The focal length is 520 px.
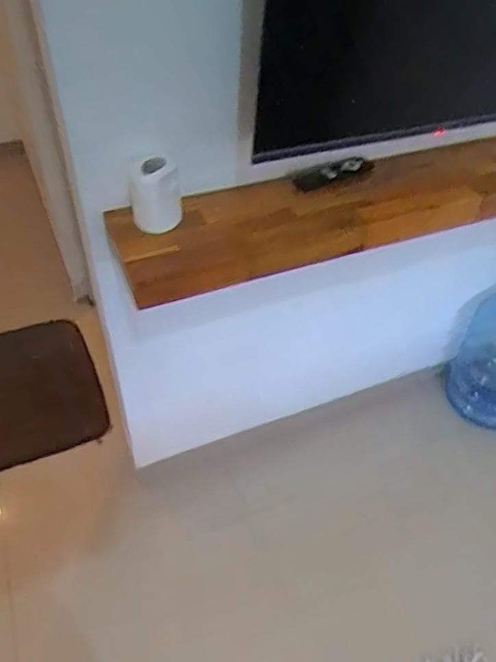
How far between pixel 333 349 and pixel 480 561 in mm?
790

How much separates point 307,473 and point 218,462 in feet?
0.892

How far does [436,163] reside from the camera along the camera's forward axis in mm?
1016

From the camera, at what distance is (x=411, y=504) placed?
5.218 feet

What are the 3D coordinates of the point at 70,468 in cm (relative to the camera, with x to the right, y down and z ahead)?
(-53.9, 41.6, 158.4)

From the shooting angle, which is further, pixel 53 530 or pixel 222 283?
pixel 53 530

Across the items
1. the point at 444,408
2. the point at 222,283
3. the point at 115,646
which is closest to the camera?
the point at 222,283

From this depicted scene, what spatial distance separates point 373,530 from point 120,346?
92.7cm

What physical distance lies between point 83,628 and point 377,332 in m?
1.285

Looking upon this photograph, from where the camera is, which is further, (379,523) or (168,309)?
(379,523)

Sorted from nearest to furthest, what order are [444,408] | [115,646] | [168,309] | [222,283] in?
[222,283]
[168,309]
[115,646]
[444,408]

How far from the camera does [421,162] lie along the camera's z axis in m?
1.017

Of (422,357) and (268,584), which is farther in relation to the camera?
(422,357)

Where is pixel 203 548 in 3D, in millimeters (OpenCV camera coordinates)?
(-134, 650, 1562)

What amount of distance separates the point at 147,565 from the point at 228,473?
1.178 ft

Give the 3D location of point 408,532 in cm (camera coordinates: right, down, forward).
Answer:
(48.2, 60.3, 156.8)

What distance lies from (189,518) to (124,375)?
0.502 m

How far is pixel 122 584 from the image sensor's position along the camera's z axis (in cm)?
154.7

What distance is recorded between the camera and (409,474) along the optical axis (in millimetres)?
1607

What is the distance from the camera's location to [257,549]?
157.2 centimetres

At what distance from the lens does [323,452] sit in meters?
1.593

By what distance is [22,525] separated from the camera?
1.575m

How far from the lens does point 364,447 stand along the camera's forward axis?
5.178 ft
